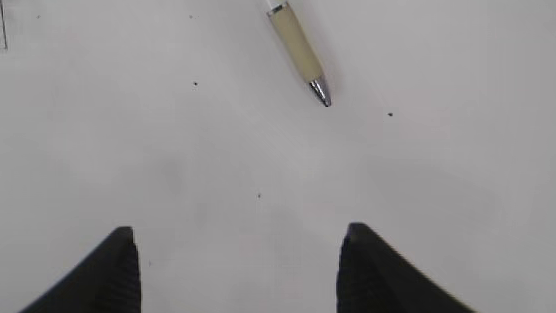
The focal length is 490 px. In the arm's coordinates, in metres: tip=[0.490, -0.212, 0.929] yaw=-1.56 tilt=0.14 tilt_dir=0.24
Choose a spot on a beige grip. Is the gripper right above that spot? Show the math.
Beige grip: at (284, 29)
Where the gripper would land: (240, 110)
Error right in the picture ≈ 0.021 m
Error up in the picture ≈ 0.042 m
Picture right, in the arm's axes = (cos(yaw), sin(yaw)) = (cos(-1.56), sin(-1.56)) = (0.011, -1.000)
Picture up, in the arm's axes = (-sin(yaw), cos(yaw)) = (1.000, 0.011)
Move = error right × picture right + error up × picture up = 0.021 × (0.011, -1.000) + 0.042 × (1.000, 0.011) = (0.042, -0.021) m
Target = tip + move = (0.490, -0.212) + (0.042, -0.021) = (0.532, -0.233) m
Distance to move = √(0.042² + (-0.021)²) = 0.047 m
Lined up (within 0.02 m)? 0.047 ≥ 0.02, so no
